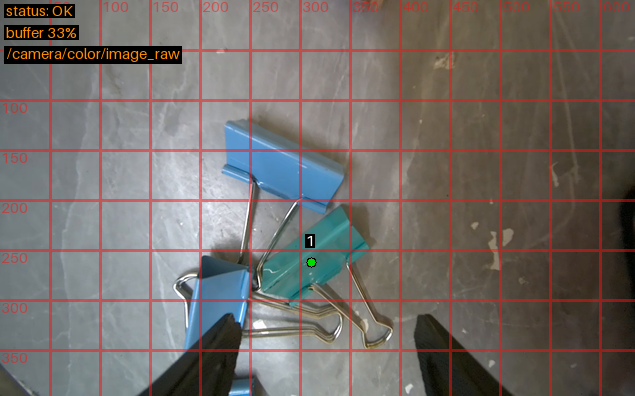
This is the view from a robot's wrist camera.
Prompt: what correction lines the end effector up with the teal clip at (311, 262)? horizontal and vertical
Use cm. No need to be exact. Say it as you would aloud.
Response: One centimetre to the left, one centimetre up.

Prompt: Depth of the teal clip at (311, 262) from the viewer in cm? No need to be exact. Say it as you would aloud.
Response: Eleven centimetres.

